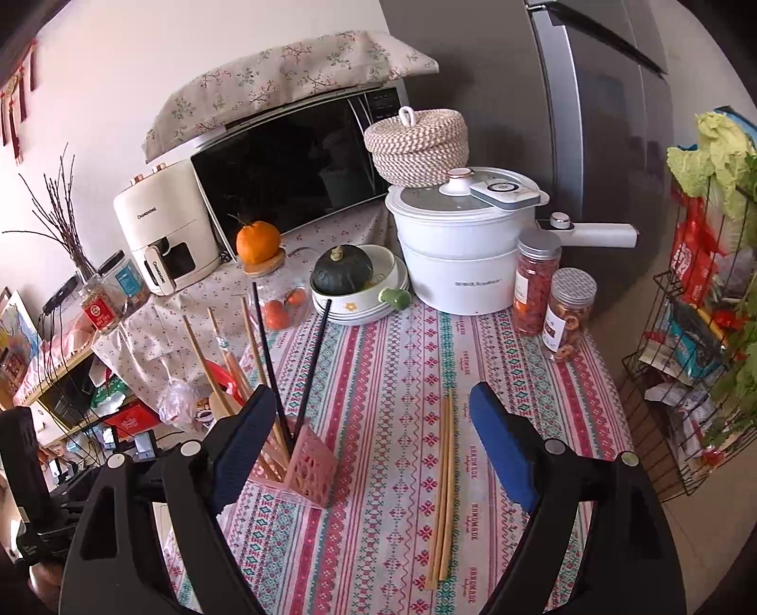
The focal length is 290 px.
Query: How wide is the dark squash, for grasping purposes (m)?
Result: ~0.096 meters
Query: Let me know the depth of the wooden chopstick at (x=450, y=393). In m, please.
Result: ~0.353 meters
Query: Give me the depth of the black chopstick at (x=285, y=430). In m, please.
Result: ~0.264 meters
